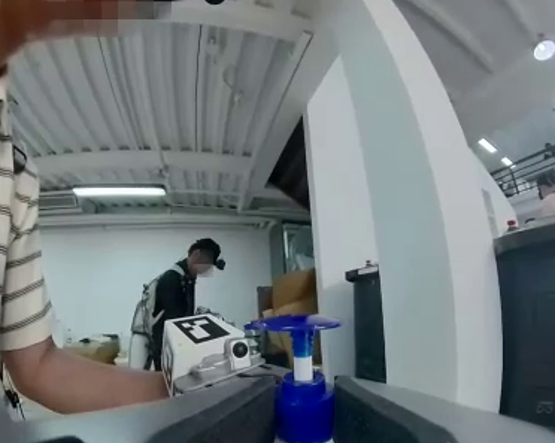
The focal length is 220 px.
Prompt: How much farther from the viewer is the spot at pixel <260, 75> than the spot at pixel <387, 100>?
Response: 1.22 metres

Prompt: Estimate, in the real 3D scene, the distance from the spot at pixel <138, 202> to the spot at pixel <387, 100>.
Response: 4.19 metres

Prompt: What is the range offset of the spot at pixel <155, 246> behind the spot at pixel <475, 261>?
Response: 3.20 metres

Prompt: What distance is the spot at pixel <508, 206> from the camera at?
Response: 2.24 metres

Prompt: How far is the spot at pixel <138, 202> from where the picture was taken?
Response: 3.74 metres

